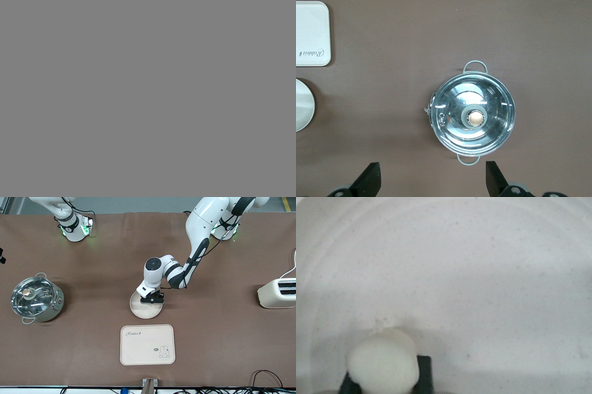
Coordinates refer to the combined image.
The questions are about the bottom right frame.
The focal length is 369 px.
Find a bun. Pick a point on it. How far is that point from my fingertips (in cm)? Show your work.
Where the fingertips would meet: at (390, 391), depth ≈ 16.4 cm
Bun: at (381, 365), depth ≈ 13.0 cm
Forward = object depth - fingertip depth = 13.0 - 16.4 = -3.4 cm
Right of the fingertips ≈ -0.1 cm
Down from the fingertips ≈ -2.3 cm
Distance = sqrt(forward^2 + right^2 + down^2) = sqrt((-3.4)^2 + (-0.1)^2 + (-2.3)^2) = 4.1 cm
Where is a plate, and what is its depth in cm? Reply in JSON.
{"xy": [506, 268], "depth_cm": 16.2}
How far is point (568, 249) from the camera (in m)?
0.16
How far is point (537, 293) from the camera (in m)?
0.16
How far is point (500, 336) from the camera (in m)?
0.16
